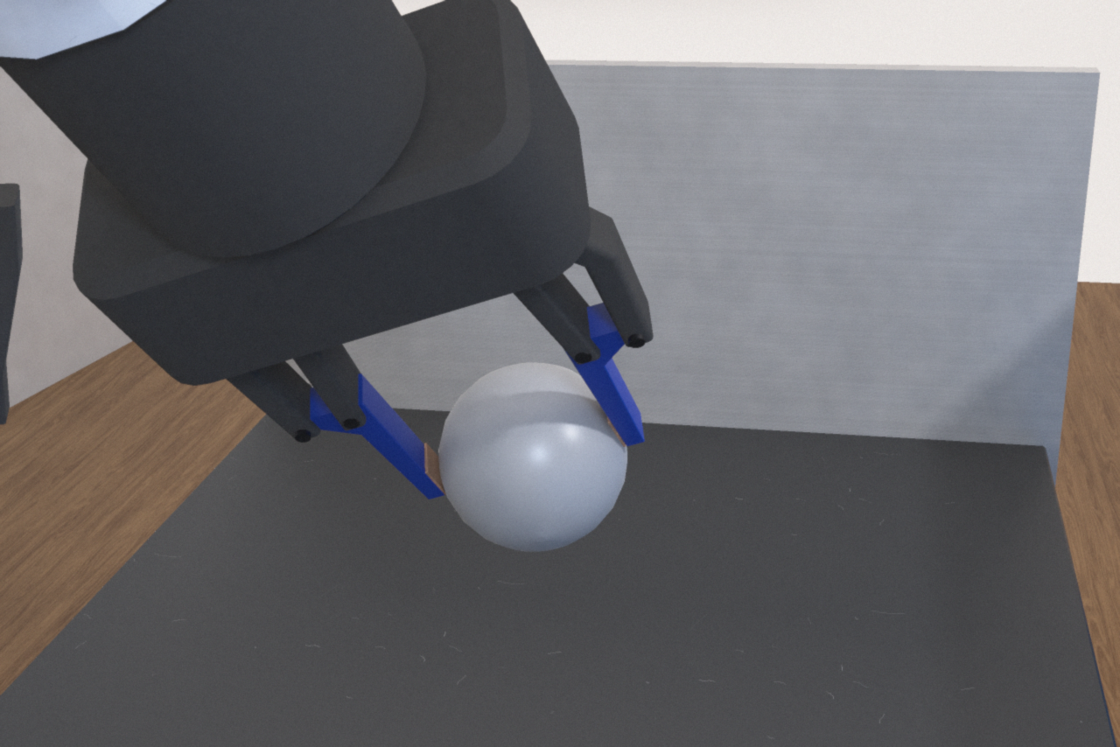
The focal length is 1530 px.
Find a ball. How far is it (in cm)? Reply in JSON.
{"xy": [531, 457], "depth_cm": 43.3}
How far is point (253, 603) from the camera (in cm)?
98.6
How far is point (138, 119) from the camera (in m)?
0.285
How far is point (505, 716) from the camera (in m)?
0.862
